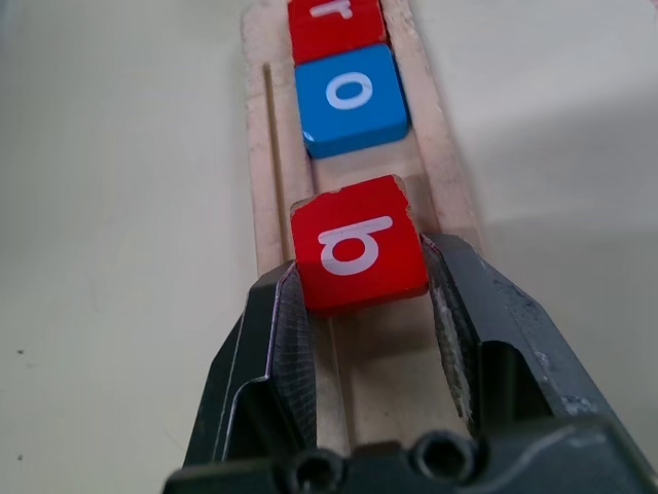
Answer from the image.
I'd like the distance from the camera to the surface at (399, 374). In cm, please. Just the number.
10.3
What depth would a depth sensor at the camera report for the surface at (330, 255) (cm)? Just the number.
9.9
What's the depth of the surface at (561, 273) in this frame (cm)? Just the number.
10.4
